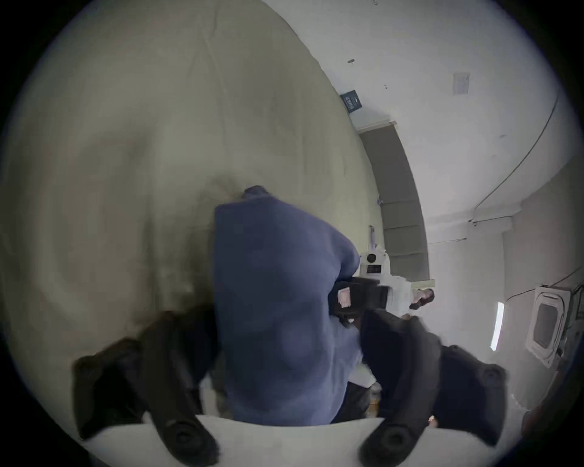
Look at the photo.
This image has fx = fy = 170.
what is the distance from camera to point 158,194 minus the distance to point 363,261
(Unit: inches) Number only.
-6.9

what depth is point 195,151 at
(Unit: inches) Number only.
3.3

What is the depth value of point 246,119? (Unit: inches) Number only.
4.7

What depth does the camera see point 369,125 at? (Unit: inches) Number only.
43.5

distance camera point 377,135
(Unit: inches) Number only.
41.2

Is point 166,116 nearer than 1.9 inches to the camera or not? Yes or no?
no

